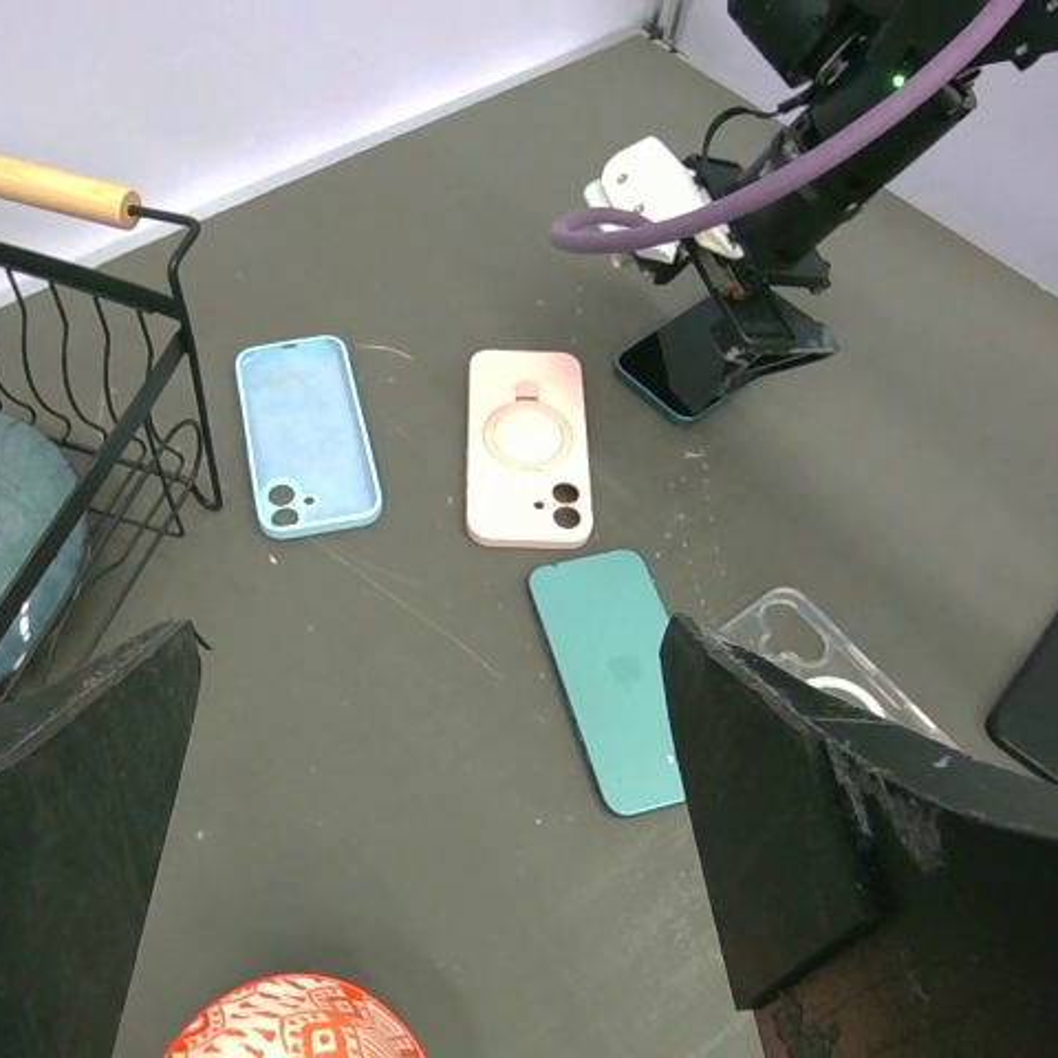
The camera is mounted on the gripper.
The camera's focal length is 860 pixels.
From this photo, how wide is the light blue rectangular silicone case at (x=307, y=435)?
76 mm
Quick one: depth of the pale pink silicone case at (x=527, y=448)?
545 mm
